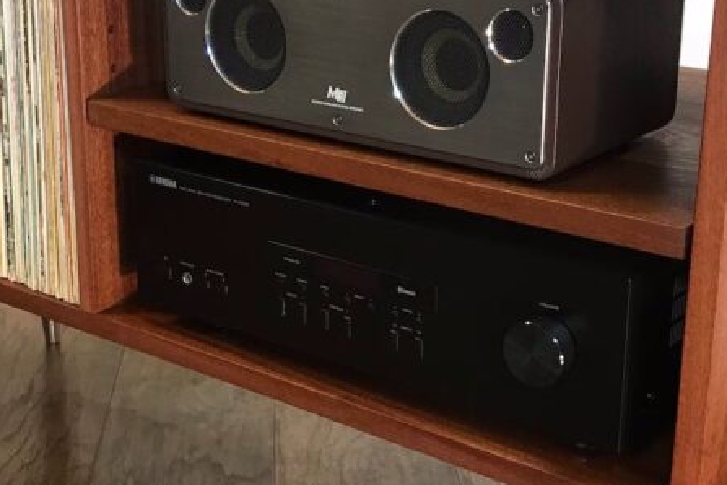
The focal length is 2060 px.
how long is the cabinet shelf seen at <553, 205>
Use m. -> 0.42 metres.
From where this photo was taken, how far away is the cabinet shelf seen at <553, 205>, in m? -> 1.37 metres.
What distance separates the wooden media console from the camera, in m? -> 1.39 metres.
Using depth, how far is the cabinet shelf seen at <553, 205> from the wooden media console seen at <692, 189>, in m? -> 0.10 metres.
